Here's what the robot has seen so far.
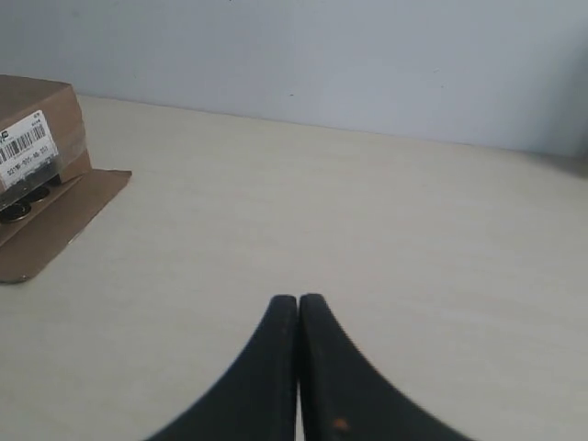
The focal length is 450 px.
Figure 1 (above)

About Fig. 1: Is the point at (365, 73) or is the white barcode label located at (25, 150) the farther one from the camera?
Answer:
The point at (365, 73)
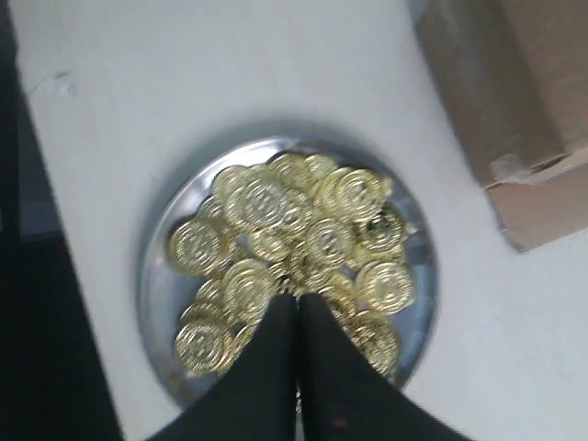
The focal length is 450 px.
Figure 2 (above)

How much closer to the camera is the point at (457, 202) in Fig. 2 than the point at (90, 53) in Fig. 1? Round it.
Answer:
36 centimeters
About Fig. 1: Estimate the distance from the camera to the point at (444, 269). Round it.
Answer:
About 42 centimeters
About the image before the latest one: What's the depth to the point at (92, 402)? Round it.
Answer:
About 29 centimeters
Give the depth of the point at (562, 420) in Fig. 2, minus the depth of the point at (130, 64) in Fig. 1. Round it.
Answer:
-38 centimeters
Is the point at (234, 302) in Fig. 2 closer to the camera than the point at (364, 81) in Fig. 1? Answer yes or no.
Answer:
Yes
